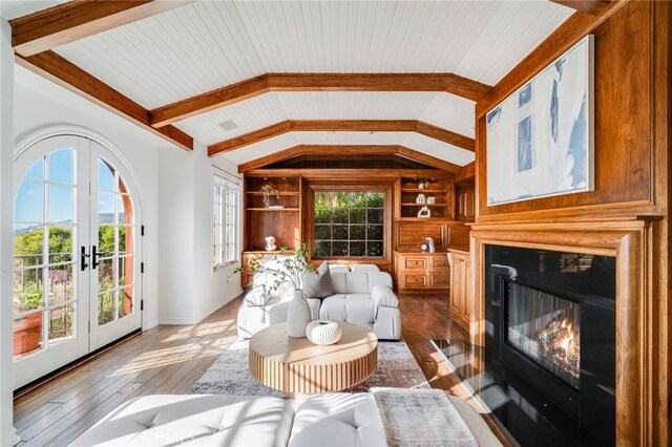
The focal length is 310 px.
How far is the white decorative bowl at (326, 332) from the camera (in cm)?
231.2
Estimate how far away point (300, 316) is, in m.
2.508
